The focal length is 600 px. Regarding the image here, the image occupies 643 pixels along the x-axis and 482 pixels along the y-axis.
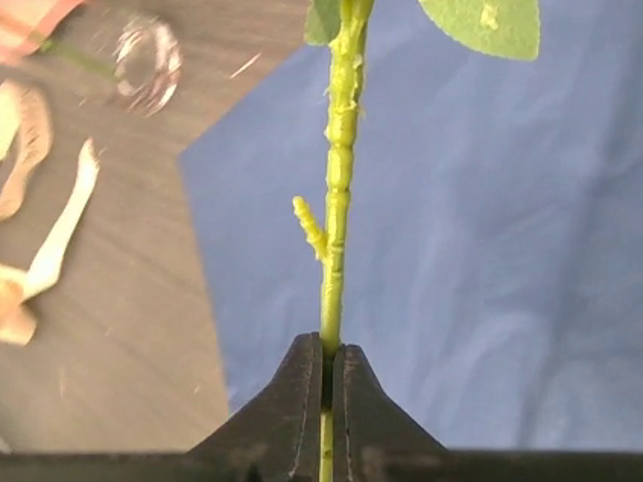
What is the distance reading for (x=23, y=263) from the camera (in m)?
0.53

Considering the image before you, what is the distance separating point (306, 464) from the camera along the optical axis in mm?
72

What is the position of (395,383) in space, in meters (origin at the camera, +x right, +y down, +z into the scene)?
(0.036, 0.069, 0.282)

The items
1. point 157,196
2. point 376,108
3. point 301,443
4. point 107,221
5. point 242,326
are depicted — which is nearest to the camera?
point 301,443

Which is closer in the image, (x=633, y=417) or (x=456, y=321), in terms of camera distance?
(x=633, y=417)

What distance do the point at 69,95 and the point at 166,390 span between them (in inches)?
10.60

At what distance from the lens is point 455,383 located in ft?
0.86

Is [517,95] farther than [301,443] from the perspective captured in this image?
Yes

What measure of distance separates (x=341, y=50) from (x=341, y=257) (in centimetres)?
4.2

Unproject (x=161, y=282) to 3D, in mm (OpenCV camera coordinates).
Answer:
(-108, 28, 405)

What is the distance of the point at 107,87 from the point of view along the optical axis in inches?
18.32

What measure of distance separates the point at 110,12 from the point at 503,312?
1.202 ft

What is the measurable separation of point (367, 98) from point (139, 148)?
7.87 inches

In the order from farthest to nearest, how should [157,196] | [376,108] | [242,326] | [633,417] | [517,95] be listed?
[157,196]
[242,326]
[376,108]
[517,95]
[633,417]

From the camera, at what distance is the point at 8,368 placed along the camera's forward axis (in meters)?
0.54

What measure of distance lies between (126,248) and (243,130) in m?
0.14

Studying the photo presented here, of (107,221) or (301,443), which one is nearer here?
(301,443)

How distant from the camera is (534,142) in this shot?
0.25 meters

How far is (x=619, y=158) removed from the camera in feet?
0.76

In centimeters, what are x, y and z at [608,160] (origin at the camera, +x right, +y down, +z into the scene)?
(11.3, -3.2, 23.3)

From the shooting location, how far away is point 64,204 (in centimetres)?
49.6

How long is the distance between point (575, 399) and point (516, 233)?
0.237 ft

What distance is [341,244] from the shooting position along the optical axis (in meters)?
0.13
